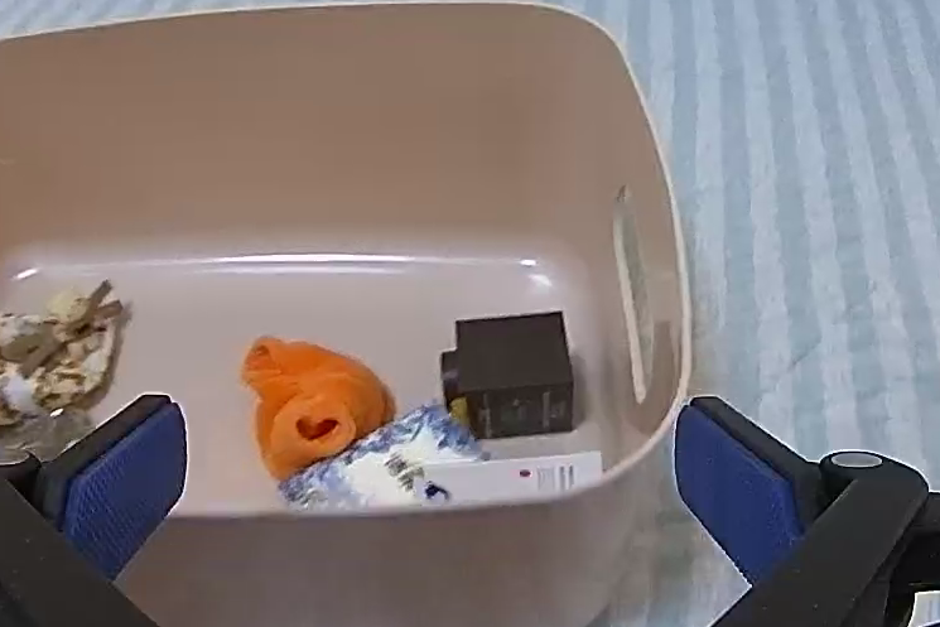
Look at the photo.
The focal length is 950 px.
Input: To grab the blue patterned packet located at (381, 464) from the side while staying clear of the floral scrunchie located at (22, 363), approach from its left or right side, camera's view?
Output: right
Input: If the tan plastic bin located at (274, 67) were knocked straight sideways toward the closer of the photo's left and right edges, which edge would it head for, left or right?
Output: left
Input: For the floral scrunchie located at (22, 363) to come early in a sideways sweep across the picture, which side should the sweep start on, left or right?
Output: left
